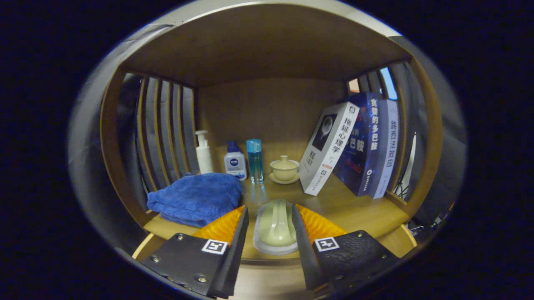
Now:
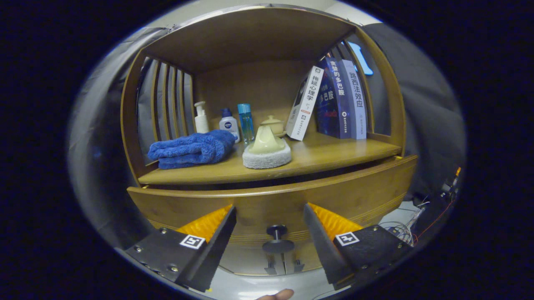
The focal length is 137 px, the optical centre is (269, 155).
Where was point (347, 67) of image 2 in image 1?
[390, 112]
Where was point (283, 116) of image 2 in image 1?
[297, 154]
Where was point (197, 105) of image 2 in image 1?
[198, 133]
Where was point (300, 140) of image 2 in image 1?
[315, 195]
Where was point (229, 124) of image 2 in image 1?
[235, 161]
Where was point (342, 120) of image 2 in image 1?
[365, 178]
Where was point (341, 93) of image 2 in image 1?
[373, 147]
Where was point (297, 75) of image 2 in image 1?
[320, 99]
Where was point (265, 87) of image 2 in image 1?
[281, 113]
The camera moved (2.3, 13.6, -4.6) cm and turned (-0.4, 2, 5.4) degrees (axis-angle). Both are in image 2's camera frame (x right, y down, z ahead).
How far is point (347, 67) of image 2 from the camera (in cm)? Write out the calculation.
In image 1: (390, 112)
Lens distortion: too large to triangulate
Depth ~ 22.8 cm
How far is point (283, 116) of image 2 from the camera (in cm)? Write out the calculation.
In image 1: (297, 154)
Lens distortion: too large to triangulate
Depth ~ 49.0 cm
